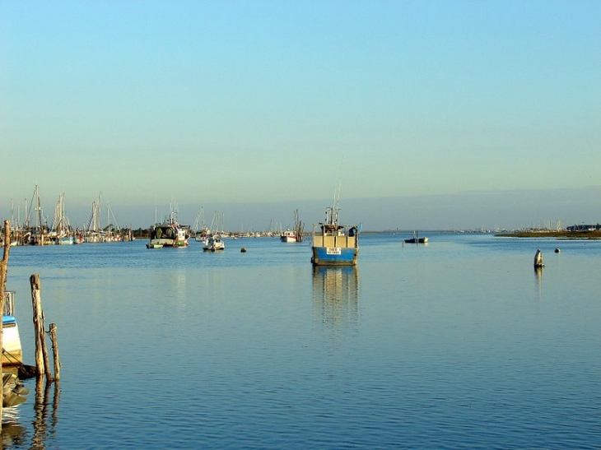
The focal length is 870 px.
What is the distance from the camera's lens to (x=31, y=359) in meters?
34.6

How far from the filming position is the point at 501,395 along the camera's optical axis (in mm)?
27047

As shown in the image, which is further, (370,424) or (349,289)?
(349,289)

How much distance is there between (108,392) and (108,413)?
2945mm

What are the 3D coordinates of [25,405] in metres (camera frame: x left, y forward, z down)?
(8.29, 26.17, 5.45)

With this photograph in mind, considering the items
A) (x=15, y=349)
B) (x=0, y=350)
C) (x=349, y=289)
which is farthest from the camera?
(x=349, y=289)

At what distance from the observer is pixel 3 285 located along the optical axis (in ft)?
72.2

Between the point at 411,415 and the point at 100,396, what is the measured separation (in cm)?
988

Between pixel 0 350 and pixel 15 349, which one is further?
pixel 15 349

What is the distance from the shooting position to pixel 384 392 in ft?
91.2

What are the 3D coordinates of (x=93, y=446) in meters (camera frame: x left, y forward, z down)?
(5.18, 21.77, 5.54)

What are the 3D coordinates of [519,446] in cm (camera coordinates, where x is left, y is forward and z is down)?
(-535, 2127, 542)

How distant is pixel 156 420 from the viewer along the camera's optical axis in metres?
24.3

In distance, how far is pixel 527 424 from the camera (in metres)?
23.4

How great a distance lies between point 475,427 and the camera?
2311cm

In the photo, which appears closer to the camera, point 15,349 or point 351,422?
point 351,422

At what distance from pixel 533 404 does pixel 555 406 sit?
24.8 inches

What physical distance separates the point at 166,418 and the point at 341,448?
227 inches

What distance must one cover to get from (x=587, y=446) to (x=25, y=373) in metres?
18.8

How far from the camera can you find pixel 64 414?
2512 cm

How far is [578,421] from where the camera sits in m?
23.6

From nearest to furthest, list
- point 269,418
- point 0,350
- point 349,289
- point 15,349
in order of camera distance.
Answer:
point 0,350 < point 269,418 < point 15,349 < point 349,289

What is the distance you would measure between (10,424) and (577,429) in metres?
15.3
